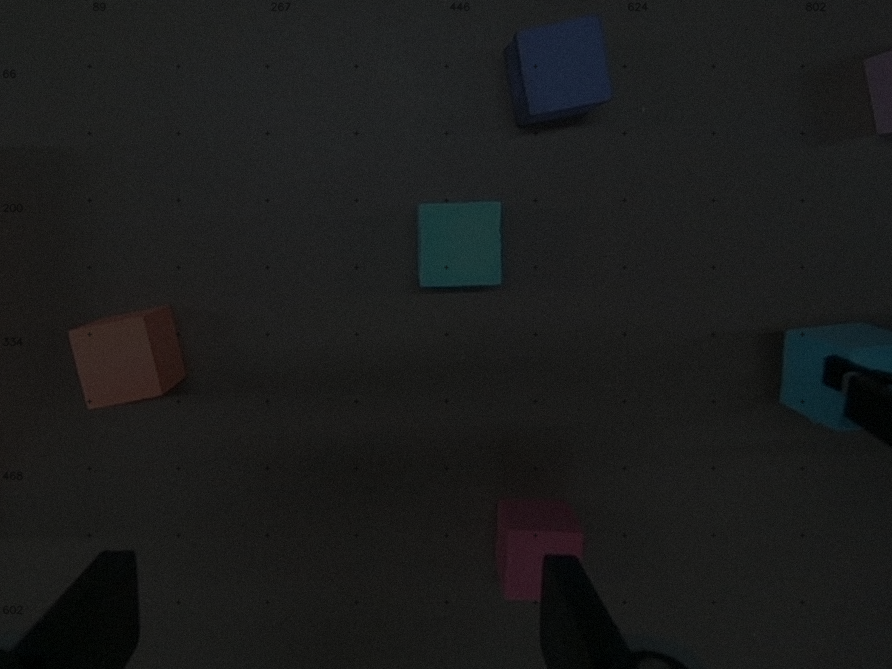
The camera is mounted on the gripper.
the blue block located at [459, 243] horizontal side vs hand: Right
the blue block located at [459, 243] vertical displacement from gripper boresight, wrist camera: Up by 0.081 metres
